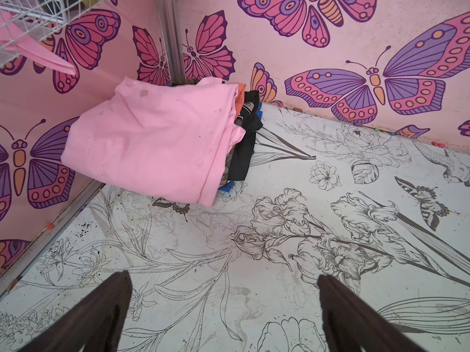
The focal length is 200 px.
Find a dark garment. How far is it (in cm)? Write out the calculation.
Pixel: (251, 123)
Endpoints: (240, 180), (253, 90)
Size in pixels = sqrt((253 - 240)**2 + (180 - 90)**2) = 91 px
True size ~ 17.6 cm
Depth = focal length * true size / size in pixels = 200 * 17.6 / 91 = 38.7 cm
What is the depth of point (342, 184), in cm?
34.9
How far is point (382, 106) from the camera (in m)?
0.42
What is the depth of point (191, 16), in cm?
46.1
